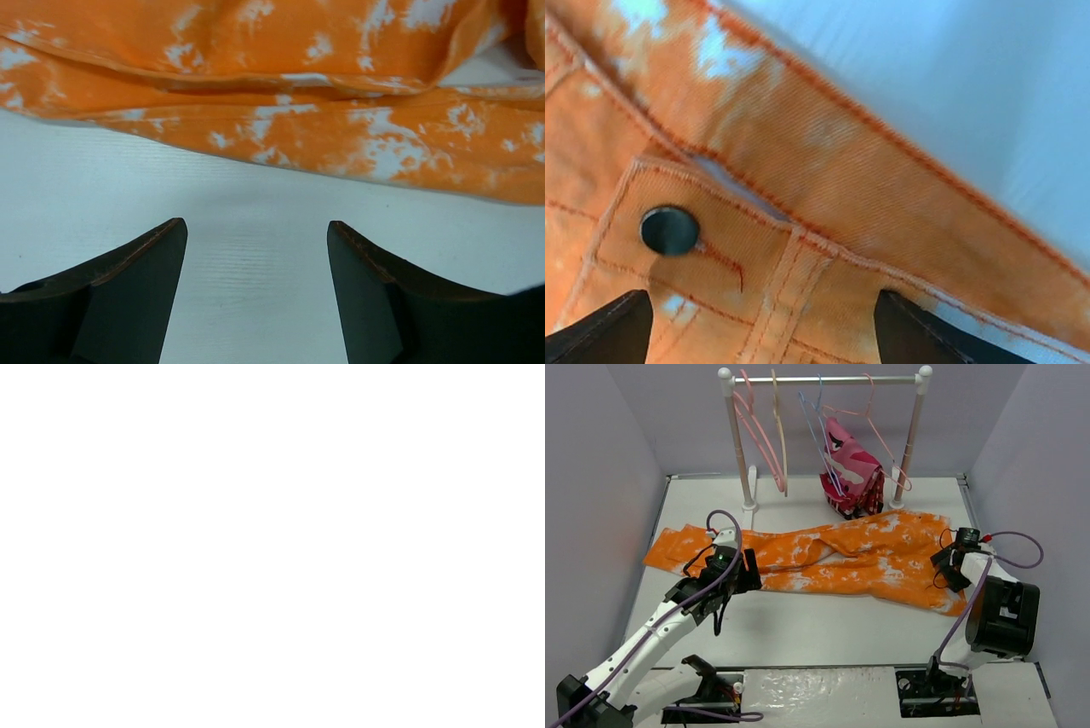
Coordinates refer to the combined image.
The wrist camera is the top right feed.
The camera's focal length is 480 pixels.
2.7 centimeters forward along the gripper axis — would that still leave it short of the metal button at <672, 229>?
No
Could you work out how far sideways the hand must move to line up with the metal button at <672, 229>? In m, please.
From here, 0.027 meters left.
